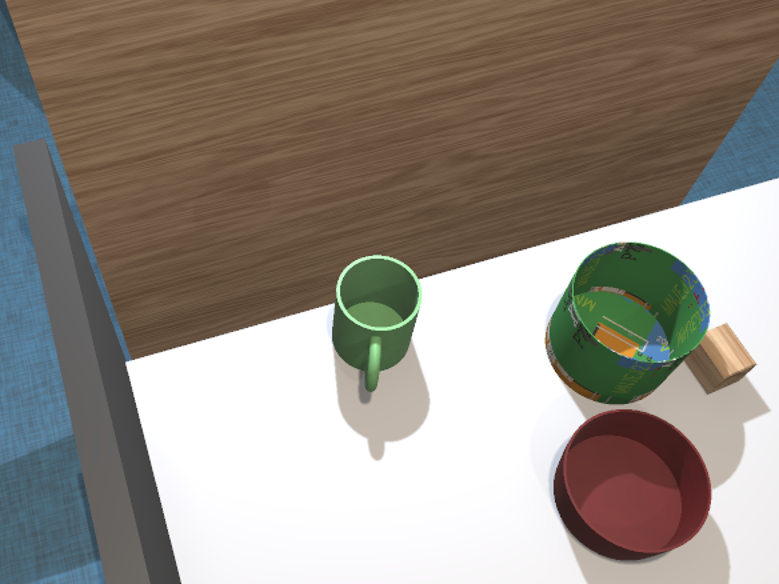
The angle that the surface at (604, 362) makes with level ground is 90°.
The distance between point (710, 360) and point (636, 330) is 71 mm.
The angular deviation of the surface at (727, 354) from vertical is 90°.
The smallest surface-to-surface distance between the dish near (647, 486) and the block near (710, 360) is 77 mm.
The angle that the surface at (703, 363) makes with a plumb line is 0°.
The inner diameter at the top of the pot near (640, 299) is 114 mm.
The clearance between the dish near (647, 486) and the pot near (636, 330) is 24 mm.
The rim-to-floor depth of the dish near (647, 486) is 46 mm.
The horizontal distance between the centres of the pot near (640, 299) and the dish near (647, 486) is 141 mm.
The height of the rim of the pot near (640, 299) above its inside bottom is 86 mm.
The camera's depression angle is 60°.
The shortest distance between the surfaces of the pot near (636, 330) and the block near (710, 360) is 10 mm.
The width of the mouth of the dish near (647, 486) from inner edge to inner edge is 115 mm.
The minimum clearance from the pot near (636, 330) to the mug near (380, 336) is 126 mm.
